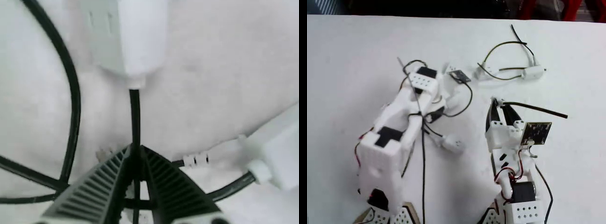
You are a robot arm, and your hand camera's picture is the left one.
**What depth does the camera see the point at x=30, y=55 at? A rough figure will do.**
about 10 centimeters

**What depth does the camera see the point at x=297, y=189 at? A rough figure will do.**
about 17 centimeters

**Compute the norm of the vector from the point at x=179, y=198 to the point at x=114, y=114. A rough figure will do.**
about 6 centimeters

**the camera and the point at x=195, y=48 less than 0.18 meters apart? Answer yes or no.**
yes

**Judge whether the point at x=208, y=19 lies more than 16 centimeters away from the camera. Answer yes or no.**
no

